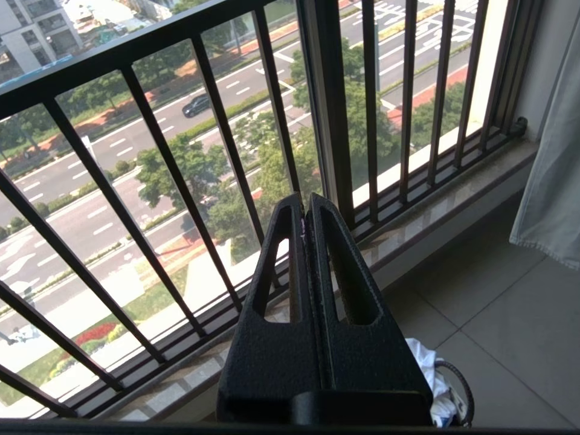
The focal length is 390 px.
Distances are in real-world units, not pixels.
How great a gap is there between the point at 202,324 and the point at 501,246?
1173 mm

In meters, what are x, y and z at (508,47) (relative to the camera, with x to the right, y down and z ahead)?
(0.681, -0.532, 1.270)

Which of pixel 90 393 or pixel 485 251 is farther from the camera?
pixel 485 251

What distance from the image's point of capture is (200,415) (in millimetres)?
1180

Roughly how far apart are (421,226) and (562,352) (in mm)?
571

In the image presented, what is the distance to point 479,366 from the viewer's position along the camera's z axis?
4.167 feet

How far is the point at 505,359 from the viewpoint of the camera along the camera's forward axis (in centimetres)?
127.4

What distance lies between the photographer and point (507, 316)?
1367 millimetres

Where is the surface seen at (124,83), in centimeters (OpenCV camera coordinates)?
(-29.6, -23.9, 68.9)

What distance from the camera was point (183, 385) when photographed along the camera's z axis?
111.1 cm

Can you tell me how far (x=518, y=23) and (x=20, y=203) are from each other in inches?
54.75

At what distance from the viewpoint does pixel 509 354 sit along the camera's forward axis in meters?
1.280

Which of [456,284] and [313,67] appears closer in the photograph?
[313,67]

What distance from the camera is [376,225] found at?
1.326m

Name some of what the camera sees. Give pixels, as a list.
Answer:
- black railing [136,145]
- basket handle [469,396]

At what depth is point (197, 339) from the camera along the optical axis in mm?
1135

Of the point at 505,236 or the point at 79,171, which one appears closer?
the point at 79,171

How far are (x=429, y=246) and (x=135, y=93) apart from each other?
1.152m
